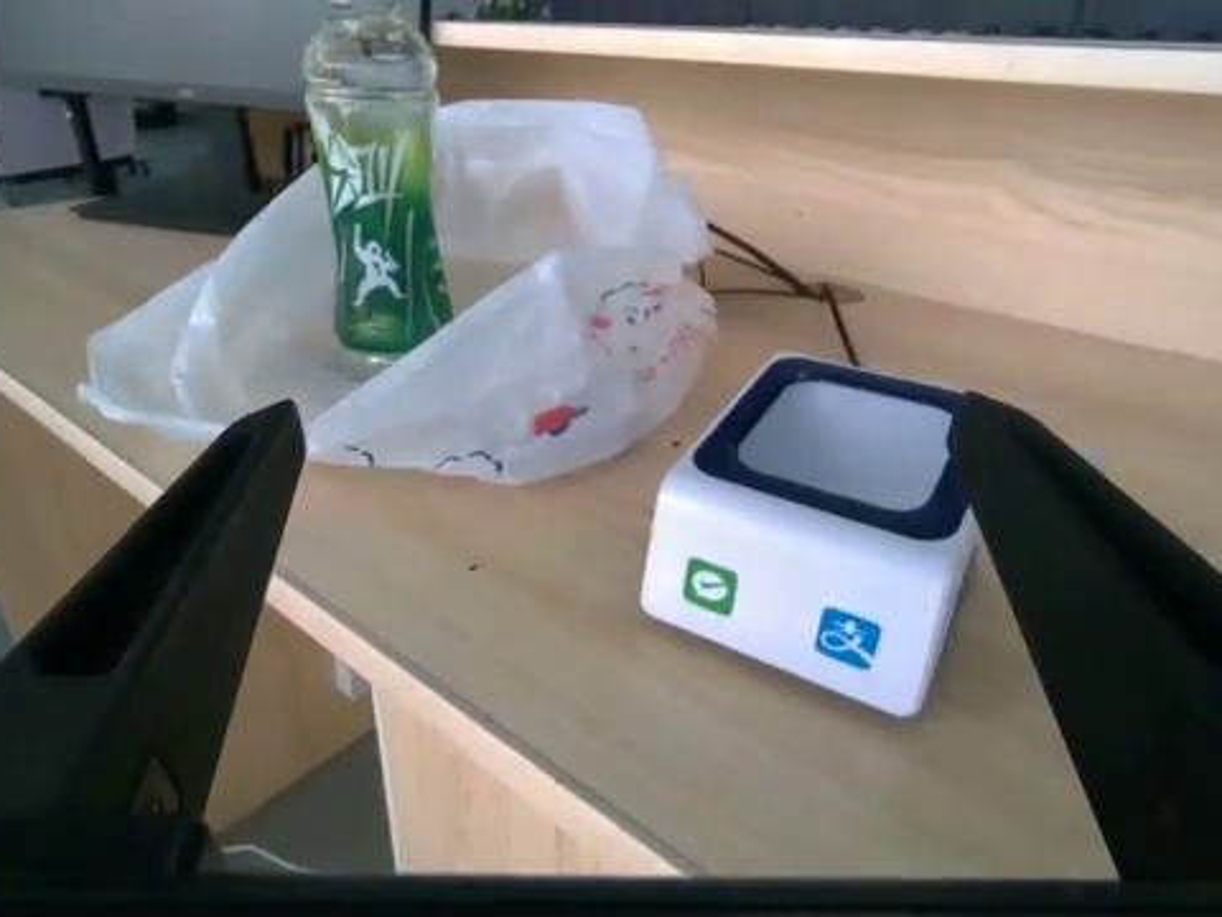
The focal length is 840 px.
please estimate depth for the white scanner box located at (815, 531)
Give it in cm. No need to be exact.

25cm

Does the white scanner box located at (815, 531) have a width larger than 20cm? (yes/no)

no

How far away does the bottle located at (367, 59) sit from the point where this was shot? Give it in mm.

403mm

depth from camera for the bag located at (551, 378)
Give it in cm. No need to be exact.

37cm

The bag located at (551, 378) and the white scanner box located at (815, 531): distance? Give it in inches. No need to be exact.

6in

